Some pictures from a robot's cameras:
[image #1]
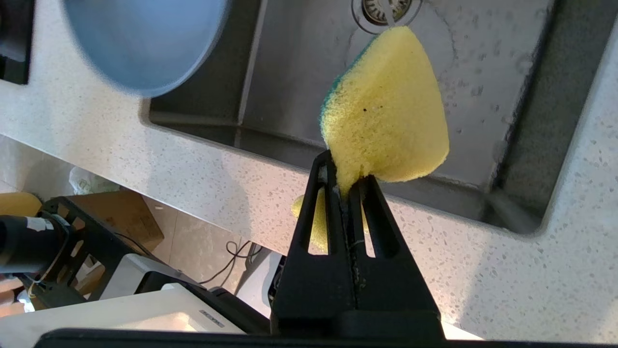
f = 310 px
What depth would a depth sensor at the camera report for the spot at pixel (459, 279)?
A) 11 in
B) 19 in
A)
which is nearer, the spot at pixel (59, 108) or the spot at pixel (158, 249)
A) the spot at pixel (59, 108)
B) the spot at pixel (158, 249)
A)
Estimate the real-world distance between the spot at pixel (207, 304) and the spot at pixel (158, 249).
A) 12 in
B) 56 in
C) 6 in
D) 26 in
B)
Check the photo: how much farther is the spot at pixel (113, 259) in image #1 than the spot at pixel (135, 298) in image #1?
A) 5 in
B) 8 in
A)
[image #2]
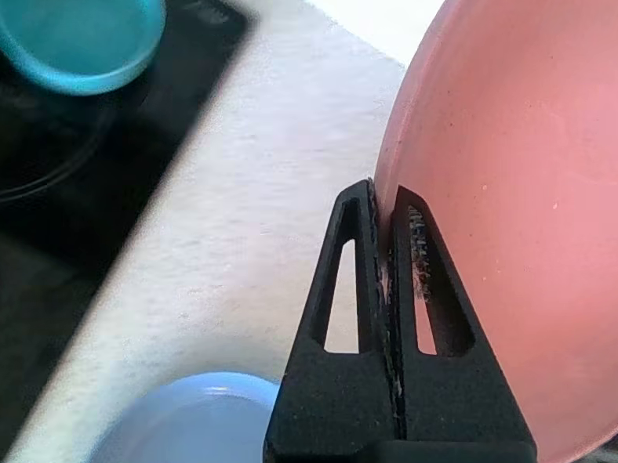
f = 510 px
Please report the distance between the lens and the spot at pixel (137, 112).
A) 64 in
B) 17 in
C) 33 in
B)
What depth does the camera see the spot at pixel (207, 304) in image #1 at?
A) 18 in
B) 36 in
A)
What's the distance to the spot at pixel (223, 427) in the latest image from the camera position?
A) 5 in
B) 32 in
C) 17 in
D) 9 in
C)
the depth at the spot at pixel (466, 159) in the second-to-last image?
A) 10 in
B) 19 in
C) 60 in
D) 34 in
B)
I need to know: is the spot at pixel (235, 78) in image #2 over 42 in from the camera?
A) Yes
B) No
B)
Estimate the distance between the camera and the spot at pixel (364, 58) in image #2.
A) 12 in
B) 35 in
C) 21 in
C)
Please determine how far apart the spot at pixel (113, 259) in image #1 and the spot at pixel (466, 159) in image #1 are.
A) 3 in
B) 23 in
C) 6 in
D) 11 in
B)
